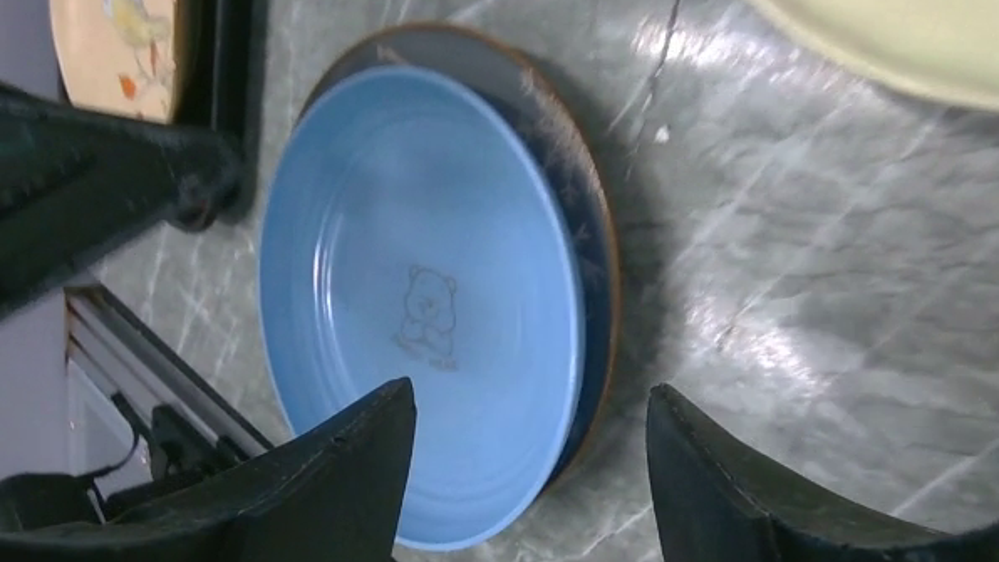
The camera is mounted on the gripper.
Does the cream plate located at column 944, row 9 appear on the left or right relative to the tool tip?
Answer:
Right.
Still short of the cream plate located at column 944, row 9 after the jaws advance 9 centimetres straight ahead? True or false?
Answer:
False.
